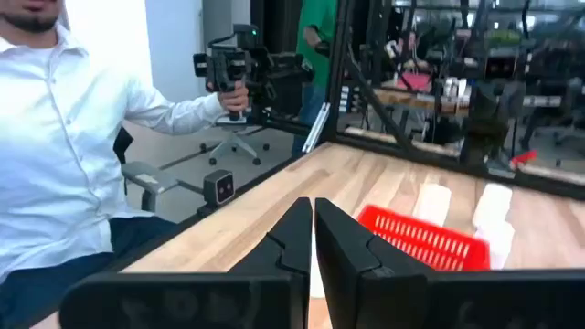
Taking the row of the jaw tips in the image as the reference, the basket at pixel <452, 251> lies below it.
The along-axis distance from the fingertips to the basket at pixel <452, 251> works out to 212 millimetres.
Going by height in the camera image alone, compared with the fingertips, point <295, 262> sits lower.
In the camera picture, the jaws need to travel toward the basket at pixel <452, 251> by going down.
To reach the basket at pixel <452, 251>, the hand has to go right.
